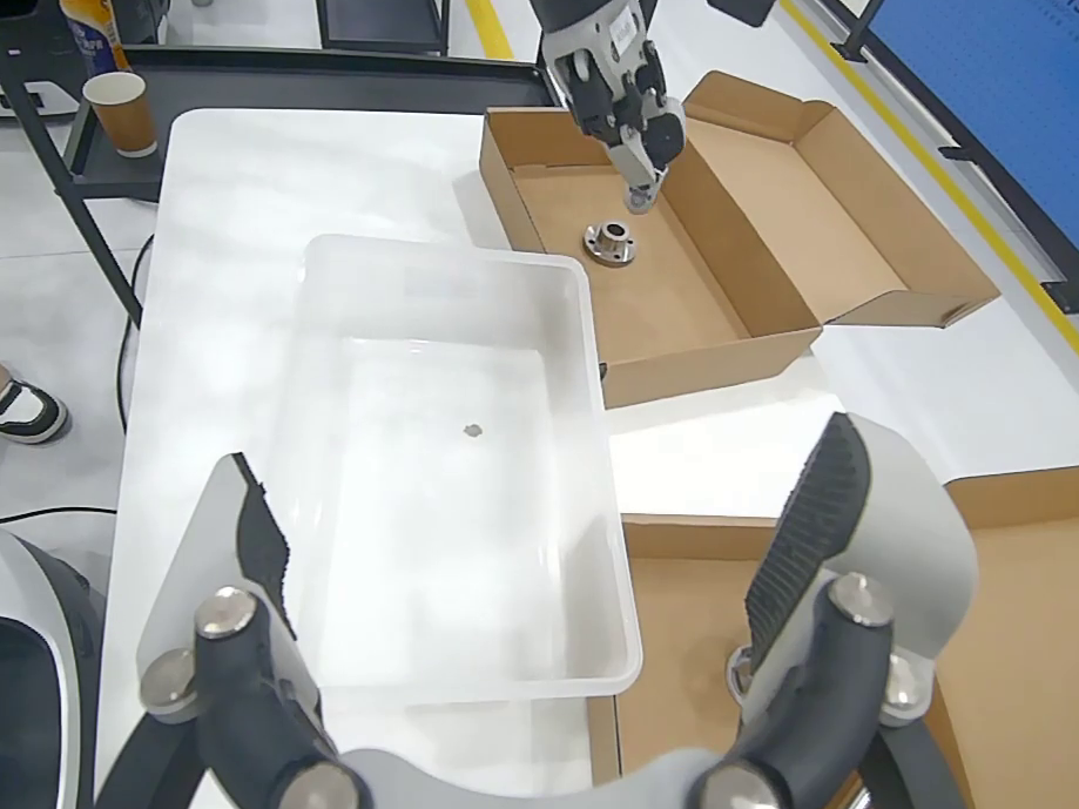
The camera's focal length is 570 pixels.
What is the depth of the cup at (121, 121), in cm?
78.5
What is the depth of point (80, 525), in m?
0.962
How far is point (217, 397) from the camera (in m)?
0.397
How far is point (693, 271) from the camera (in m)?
0.572
